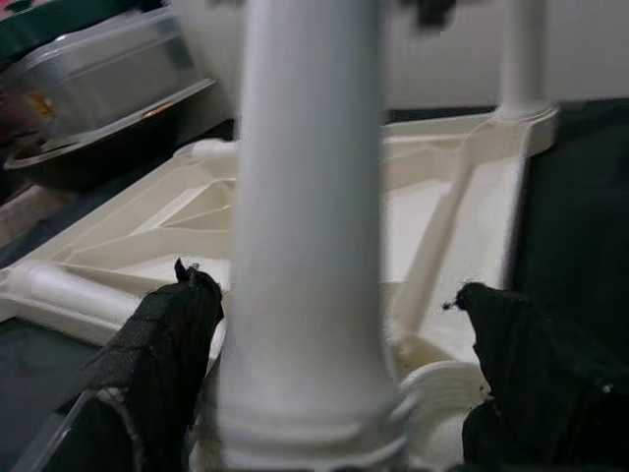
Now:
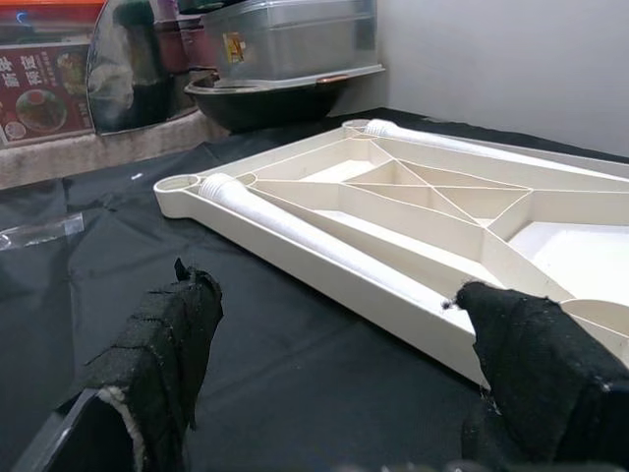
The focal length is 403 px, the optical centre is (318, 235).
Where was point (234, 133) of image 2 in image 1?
[82, 194]
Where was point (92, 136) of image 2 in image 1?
out of view
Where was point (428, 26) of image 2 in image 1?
[236, 29]
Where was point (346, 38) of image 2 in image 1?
[159, 64]
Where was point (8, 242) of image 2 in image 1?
out of view
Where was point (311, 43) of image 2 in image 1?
[121, 80]
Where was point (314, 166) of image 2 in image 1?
[149, 211]
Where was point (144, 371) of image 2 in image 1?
on the gripper
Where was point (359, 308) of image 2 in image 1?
hidden
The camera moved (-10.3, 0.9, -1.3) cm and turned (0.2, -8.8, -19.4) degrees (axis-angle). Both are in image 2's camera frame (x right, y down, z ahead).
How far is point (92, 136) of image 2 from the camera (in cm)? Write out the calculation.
Match in image 1: out of view, so can't triangulate
Depth: about 83.4 cm
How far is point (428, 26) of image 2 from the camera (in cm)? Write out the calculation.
Match in image 1: (236, 29)
Lens distortion: small
With the camera's turn undone = (236, 29) rotated by (-0.2, 8.8, 19.4) degrees = (370, 27)
Shift in x = 370 - 428 = -58 px
Pixels from centre = 370 - 318 = 52 px
Depth = (focal length * move right - pixels from centre * move ahead) / shift = (403 * (-10.3) - 52 * (-1.3)) / (-58) = (-4150.9 - (-67.6)) / (-58) = -4083.3 / (-58) = 70.4 cm
